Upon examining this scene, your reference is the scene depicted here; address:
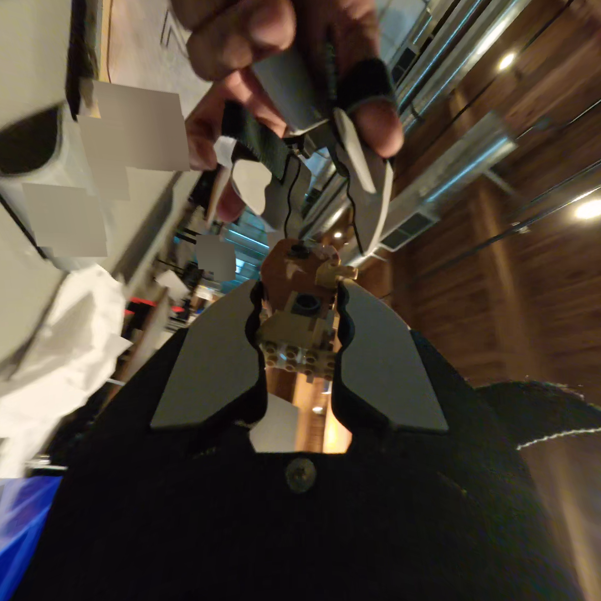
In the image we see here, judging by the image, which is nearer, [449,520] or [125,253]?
[449,520]

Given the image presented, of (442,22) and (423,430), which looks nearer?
(423,430)

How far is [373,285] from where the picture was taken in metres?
4.369

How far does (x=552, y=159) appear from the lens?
246.5 cm

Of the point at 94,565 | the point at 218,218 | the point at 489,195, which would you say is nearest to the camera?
the point at 94,565

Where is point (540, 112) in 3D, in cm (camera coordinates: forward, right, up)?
(241.0, 229.0, 179.3)

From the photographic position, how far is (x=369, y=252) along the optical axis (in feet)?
0.488

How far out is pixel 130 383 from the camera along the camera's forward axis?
71 millimetres

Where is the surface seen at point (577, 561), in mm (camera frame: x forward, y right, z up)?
(1490, 1637, -1539)

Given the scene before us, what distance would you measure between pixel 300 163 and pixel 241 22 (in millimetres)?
85

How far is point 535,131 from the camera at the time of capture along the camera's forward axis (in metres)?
2.562

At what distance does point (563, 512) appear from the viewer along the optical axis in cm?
158.7

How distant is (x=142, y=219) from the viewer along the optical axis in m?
0.508

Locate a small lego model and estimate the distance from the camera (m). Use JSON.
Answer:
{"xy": [297, 312], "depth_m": 0.113}

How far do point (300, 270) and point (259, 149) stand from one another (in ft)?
0.295

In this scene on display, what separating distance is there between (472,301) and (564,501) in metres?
1.676

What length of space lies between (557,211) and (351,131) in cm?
318.6

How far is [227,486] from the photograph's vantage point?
48mm
